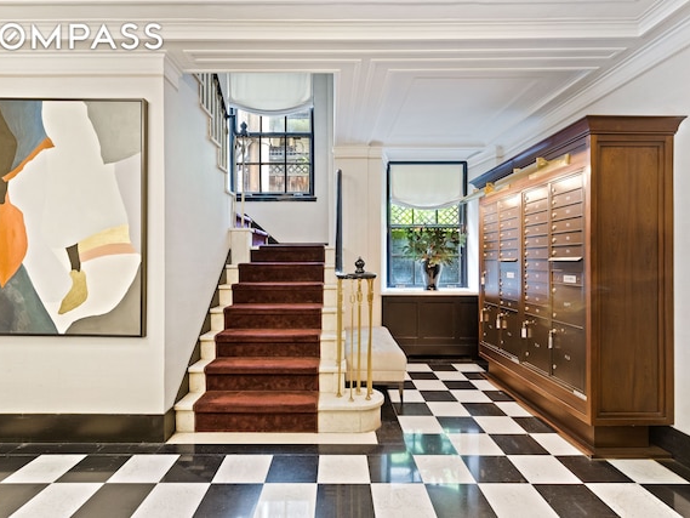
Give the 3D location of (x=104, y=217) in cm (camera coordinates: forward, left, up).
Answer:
(258, 160, 27)

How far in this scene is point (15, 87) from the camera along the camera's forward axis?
2584mm

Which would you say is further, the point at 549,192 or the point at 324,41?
the point at 549,192

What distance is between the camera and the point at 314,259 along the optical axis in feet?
15.4

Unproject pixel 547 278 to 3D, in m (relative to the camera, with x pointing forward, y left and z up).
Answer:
(3.03, -1.53, -0.15)

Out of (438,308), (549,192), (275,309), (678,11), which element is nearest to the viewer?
(678,11)

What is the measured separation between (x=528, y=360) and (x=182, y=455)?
8.97ft

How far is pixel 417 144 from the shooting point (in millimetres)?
5030

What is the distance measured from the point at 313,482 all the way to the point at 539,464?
1.36 meters

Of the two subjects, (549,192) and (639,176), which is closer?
(639,176)

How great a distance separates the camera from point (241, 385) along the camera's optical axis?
3.03 m

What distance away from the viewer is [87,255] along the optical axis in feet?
8.48

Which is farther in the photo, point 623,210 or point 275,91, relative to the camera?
point 275,91

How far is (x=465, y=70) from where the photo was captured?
9.59 feet

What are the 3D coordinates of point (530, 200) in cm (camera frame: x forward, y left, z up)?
(330, -153, 48)

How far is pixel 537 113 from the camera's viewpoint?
12.6 feet

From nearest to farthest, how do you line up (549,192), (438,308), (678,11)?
(678,11)
(549,192)
(438,308)

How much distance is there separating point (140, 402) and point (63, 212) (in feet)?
4.47

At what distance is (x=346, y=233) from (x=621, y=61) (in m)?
3.01

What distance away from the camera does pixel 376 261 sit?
4.84 meters

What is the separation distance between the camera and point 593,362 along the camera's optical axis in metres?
2.54

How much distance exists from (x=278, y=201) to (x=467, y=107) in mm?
3186

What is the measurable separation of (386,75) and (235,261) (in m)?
2.43
